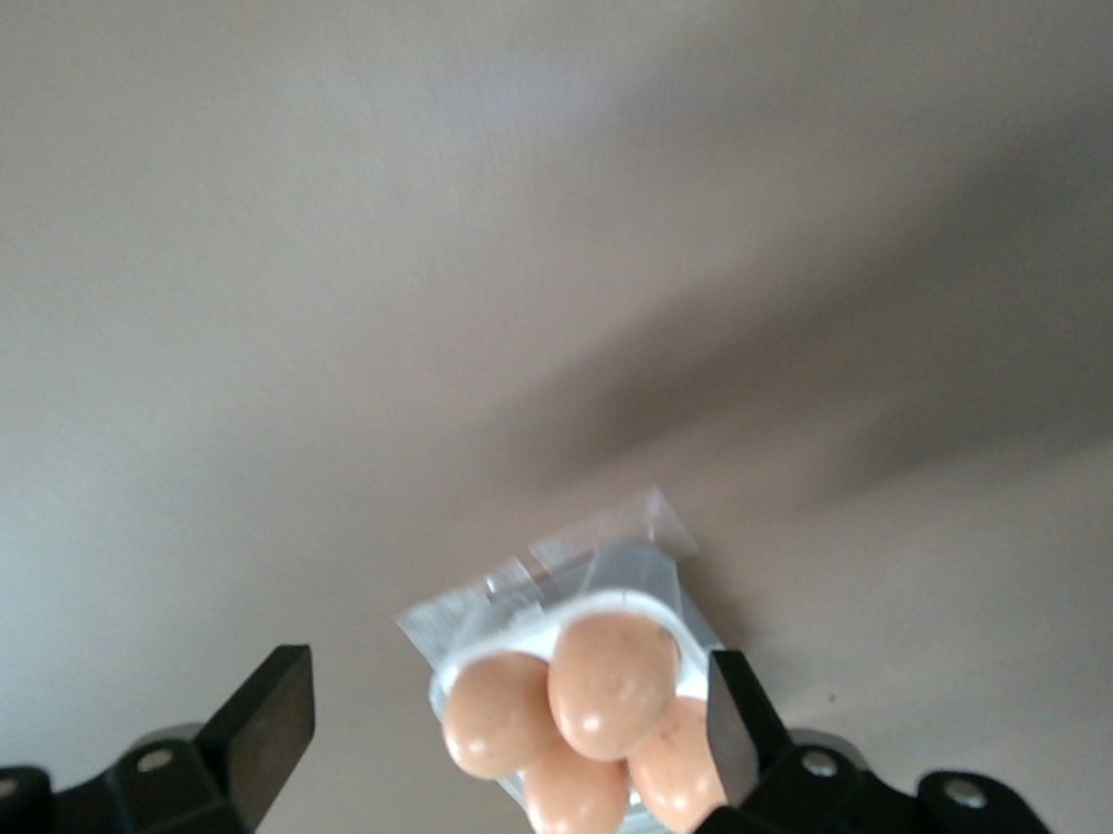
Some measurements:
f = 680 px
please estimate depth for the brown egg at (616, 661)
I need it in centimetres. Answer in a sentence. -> The brown egg at (616, 661) appears at a camera distance of 21.0 centimetres.
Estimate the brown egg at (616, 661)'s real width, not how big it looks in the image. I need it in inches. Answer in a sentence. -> Edge to edge, the brown egg at (616, 661) spans 1.5 inches.
